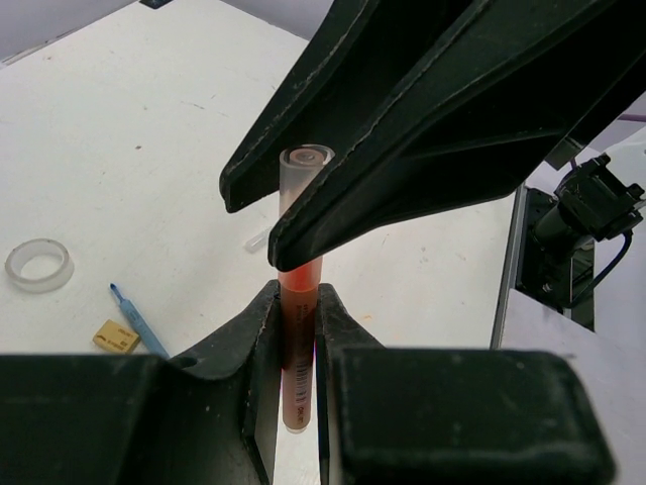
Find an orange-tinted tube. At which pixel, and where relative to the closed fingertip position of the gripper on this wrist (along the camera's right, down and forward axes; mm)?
[300,355], offset (0, 19, -19)

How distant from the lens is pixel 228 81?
0.597 meters

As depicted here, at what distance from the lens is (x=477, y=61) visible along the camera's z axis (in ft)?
0.251

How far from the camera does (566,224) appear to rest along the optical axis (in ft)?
1.620

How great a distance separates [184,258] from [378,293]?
0.709ft

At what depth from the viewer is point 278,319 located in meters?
0.115

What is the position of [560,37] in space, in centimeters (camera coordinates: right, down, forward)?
(4.5, -3.8, 7.1)

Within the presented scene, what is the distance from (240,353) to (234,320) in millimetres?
22

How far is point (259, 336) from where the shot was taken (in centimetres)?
9.2

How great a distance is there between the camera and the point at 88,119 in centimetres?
49.5

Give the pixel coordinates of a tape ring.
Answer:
[37, 264]

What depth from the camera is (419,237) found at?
51.0cm

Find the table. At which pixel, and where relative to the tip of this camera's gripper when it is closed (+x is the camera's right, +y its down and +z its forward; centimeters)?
(121, 151), offset (-23.1, -13.3, 33.0)

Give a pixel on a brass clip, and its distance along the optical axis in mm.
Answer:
(114, 334), 350 mm

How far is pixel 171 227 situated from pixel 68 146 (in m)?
0.169

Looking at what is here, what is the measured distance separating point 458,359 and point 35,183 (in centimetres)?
51.2

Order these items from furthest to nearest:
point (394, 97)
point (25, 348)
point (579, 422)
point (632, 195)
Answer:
point (632, 195) → point (25, 348) → point (394, 97) → point (579, 422)

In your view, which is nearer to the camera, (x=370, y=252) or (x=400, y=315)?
(x=400, y=315)

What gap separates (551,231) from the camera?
1.687 ft

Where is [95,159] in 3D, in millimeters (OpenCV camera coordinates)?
(-260, -103, 464)

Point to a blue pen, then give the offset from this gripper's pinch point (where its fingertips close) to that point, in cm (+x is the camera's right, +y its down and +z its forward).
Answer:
(136, 315), offset (-16.1, 4.8, 21.7)

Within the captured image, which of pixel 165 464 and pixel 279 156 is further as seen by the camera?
pixel 279 156
